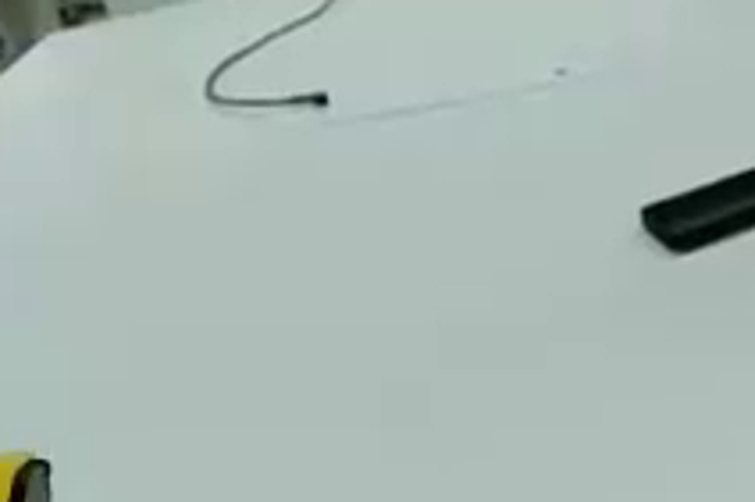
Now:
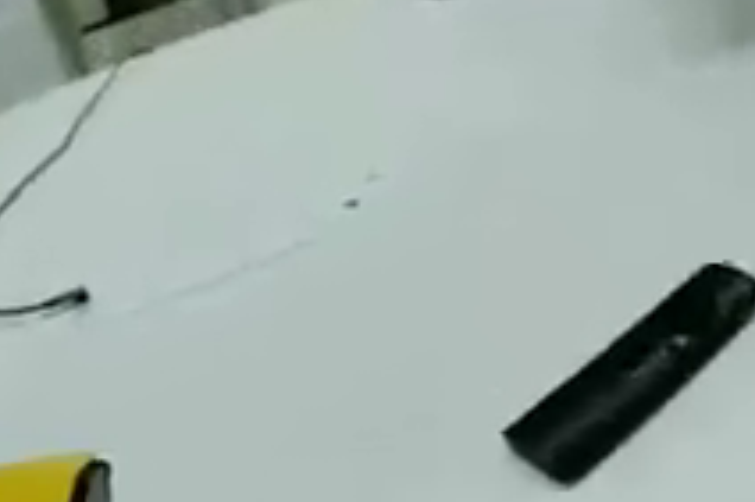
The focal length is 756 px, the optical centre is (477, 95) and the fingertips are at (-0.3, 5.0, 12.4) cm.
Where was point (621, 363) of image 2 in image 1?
[747, 185]
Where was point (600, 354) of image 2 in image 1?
[730, 177]
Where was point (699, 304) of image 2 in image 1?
out of view
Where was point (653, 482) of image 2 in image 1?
[750, 269]
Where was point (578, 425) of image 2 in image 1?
[702, 220]
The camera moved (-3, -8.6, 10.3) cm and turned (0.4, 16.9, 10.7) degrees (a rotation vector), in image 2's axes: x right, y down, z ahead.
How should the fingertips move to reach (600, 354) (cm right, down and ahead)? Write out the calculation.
Match in image 1: (730, 177)
Lens distortion: small
With the camera's turn undone = (730, 177) rotated by (-0.4, -16.9, -10.7) degrees = (510, 152)
Shift in y = 152 − 354 = -202 px
Pixels from centre = 152 − 95 = 57 px
Depth = (focal length × move down − pixels from centre × move ahead) / shift = (756 × (-8.6) − 57 × 10.3) / (-202) = (-6501.6 − 587.1) / (-202) = -7088.7 / (-202) = 35.1 cm
Right of the camera ≈ 6.0 cm
Down from the camera ≈ 12.7 cm
From the fingertips = (right, down, depth) − fingertips = (6.0, 12.7, 35.1) − (-0.3, 5.0, 12.4) = (6.3, 7.7, 22.7) cm
Between the fingers? no
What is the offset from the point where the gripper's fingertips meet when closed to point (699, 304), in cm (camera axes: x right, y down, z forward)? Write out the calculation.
Match in image 1: out of view, so can't triangulate
Depth ≈ 35.7 cm
Right of the camera ≈ 11.1 cm
Down from the camera ≈ 10.5 cm
From the fingertips = (right, down, depth) − fingertips = (11.1, 10.5, 35.7) − (-0.3, 5.0, 12.4) = (11.4, 5.5, 23.3) cm
Between the fingers? no
